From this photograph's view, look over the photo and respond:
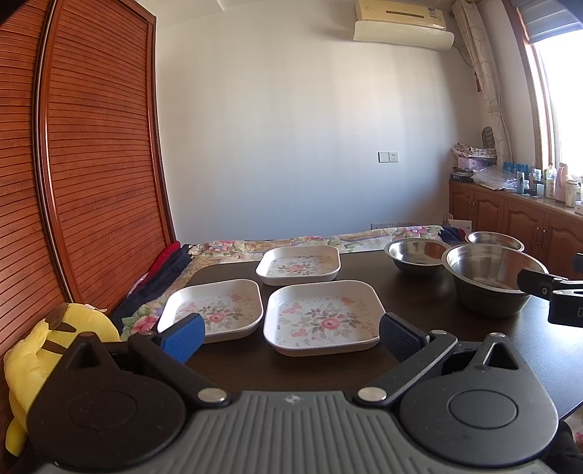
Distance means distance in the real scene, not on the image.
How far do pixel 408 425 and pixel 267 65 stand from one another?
7.976ft

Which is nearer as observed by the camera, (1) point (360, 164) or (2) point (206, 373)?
(2) point (206, 373)

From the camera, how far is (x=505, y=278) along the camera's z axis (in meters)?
0.346

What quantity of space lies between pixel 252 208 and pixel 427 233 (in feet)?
4.669

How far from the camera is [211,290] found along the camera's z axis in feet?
1.443

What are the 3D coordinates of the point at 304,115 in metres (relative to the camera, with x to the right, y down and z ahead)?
(0.090, -1.116, 1.996)

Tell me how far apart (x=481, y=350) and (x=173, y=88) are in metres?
2.625

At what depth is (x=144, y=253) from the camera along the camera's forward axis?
3.524 feet

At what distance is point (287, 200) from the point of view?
7.297 ft

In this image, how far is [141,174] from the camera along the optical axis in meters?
1.057

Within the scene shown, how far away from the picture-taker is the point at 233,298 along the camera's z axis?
426 mm

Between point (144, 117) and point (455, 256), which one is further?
point (144, 117)

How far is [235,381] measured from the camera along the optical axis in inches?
10.13

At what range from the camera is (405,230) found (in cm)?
148.3

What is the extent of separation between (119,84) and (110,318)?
936 millimetres

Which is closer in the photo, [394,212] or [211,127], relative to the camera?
[211,127]

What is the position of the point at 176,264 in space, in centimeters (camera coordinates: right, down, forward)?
(-54.4, 5.4, 117.9)

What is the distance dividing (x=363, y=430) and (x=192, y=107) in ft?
8.152

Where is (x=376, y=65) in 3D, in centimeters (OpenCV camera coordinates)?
(70.7, -159.2, 181.9)

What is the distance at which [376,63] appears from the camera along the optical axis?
181.3cm

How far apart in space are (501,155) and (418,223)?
3.281 feet

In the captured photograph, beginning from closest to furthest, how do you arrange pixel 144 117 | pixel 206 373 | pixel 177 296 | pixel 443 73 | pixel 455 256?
pixel 206 373 < pixel 455 256 < pixel 177 296 < pixel 144 117 < pixel 443 73

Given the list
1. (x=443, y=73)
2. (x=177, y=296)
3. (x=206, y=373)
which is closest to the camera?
(x=206, y=373)
